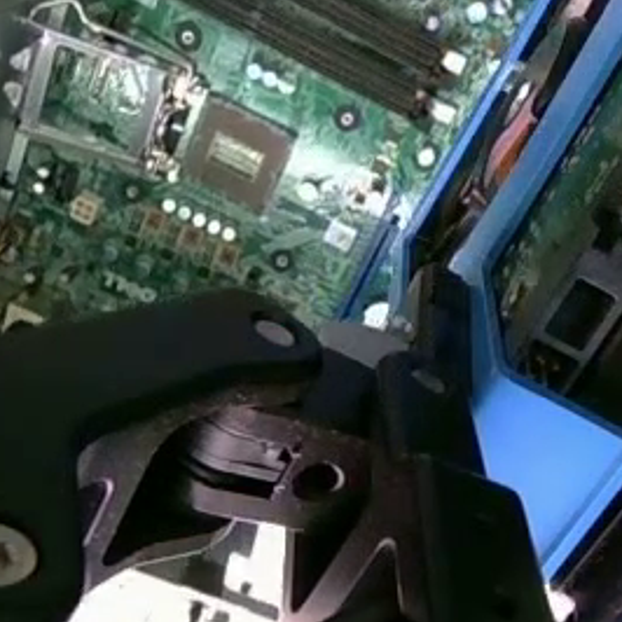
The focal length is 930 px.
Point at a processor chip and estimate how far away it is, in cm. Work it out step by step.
Pixel: (237, 155)
Edges: (195, 134), (281, 175)
Size in the image = sqrt((281 - 195)**2 + (175 - 134)**2) = 95 px
Actual size ~ 4.2 cm
Distance = focal length * actual size / size in the image = 930 * 4.2 / 95 = 41.1 cm
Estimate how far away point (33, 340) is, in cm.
8.8
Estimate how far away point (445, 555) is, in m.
0.085
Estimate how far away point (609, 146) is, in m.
0.139
